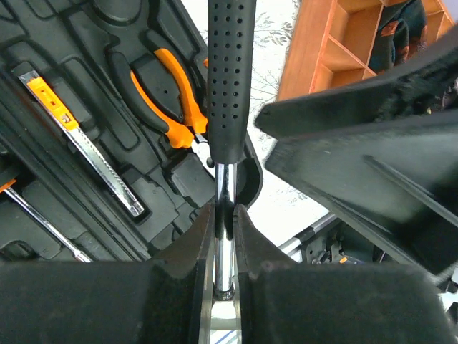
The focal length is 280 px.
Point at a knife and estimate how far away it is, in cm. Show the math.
Location: (79, 136)
Opposite edges: (26, 73), (142, 213)
Apparent size = sqrt((142 - 26)**2 + (213 - 73)**2) = 182 px
Physical size ~ 12.4 cm
Depth = focal length * physical size / apparent size = 280 * 12.4 / 182 = 19.1 cm
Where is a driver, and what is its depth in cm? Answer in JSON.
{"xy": [230, 79], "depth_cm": 11.1}
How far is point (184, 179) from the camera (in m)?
0.249
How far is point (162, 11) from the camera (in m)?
0.218
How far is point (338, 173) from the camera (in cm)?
10.3
